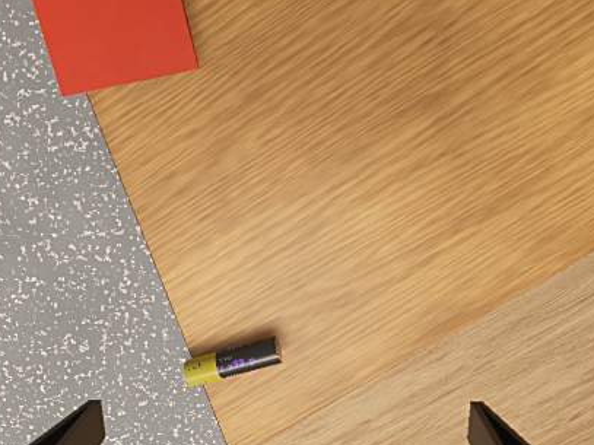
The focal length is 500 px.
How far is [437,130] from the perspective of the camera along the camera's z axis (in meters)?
0.24

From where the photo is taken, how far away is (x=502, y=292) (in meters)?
0.26

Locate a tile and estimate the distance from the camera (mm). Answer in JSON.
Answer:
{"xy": [110, 5], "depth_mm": 225}

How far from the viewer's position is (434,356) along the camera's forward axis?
951 mm

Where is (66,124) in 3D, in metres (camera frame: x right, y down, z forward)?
(-0.111, -0.047, 0.244)

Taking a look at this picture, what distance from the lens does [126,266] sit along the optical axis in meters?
0.26

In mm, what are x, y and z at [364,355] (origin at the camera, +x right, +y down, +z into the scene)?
(37, 73, 274)

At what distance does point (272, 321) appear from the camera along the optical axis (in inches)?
10.61

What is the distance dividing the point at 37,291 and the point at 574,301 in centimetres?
92.7

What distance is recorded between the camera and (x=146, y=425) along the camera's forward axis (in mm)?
286

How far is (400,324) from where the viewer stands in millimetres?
269

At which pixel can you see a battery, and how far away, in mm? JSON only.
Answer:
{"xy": [232, 362], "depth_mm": 259}

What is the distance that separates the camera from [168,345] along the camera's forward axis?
0.27m
